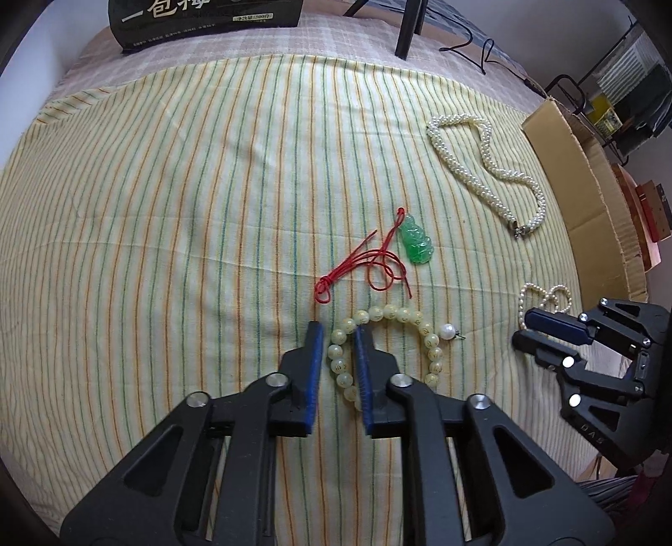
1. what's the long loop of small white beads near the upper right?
it looks like a pearl-style necklace.
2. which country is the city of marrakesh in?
morocco
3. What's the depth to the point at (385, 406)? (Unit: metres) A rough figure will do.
0.07m
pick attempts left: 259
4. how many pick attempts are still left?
there are 259 pick attempts left.
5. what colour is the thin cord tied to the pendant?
the cord is red.
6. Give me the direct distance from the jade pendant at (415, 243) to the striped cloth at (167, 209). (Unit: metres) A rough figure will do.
0.14m
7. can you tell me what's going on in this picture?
a black gripper with blue-lined jaws is reaching over a beaded bracelet on a striped cloth, with a pendant and some pearl-like jewellery lying nearby and a second gripper off to the right.
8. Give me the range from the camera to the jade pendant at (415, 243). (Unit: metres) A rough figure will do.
0.14m
